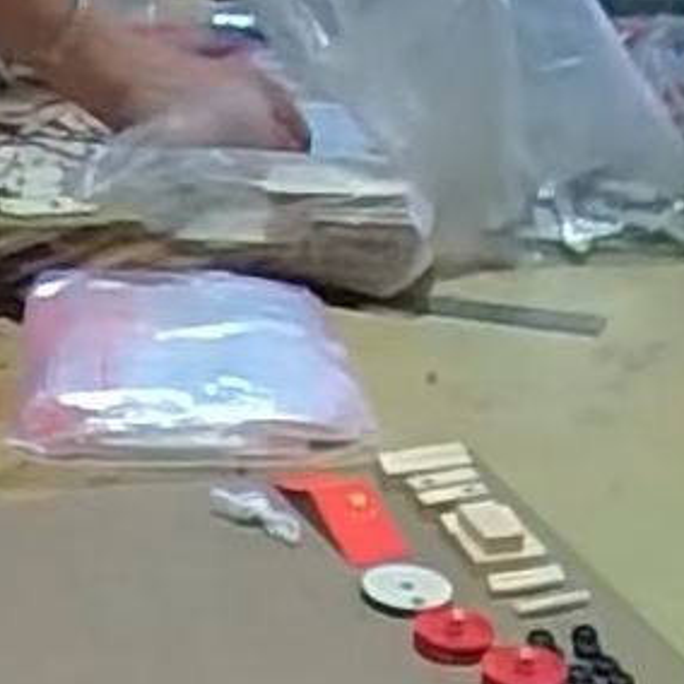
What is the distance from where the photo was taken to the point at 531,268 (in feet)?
3.566

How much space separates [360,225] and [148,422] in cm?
29.2

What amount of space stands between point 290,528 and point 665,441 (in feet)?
0.723

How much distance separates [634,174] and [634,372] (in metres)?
0.337

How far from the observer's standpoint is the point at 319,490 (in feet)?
2.337

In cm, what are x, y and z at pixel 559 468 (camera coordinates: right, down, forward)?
(10.5, 6.1, 78.0)

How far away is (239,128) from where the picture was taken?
3.698 ft

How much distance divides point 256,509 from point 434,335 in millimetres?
293

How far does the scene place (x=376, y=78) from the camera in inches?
44.95

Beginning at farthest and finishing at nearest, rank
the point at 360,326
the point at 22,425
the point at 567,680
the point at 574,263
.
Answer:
the point at 574,263, the point at 360,326, the point at 22,425, the point at 567,680

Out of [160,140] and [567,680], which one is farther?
[160,140]

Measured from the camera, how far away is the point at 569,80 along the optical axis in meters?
1.164

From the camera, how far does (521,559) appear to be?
2.161ft

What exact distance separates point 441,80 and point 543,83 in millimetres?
74

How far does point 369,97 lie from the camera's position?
1.168 m

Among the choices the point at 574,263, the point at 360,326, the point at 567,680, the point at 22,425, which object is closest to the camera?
the point at 567,680

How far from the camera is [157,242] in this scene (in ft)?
3.367

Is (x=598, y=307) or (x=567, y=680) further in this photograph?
(x=598, y=307)

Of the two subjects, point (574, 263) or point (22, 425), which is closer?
point (22, 425)

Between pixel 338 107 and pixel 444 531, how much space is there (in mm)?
553

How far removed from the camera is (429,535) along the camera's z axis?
0.694 meters

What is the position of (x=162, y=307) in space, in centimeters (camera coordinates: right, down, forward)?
(-10.1, -2.0, 88.9)

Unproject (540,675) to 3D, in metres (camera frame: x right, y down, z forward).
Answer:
(0.071, 0.120, 0.580)
